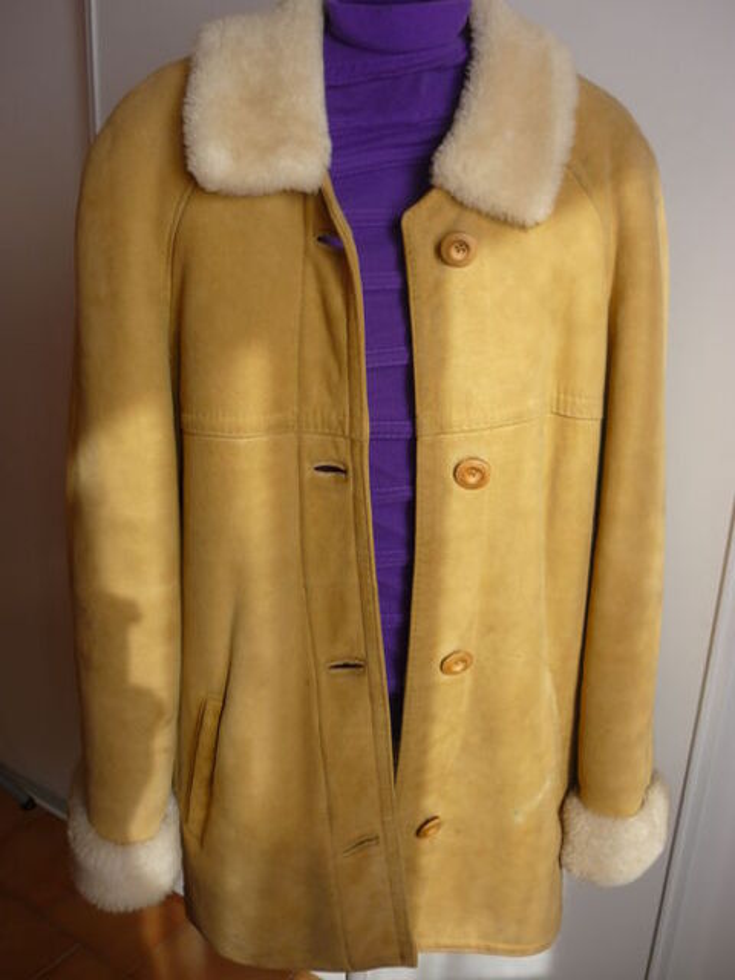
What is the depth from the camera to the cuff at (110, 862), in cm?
100.9
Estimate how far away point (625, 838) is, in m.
0.99
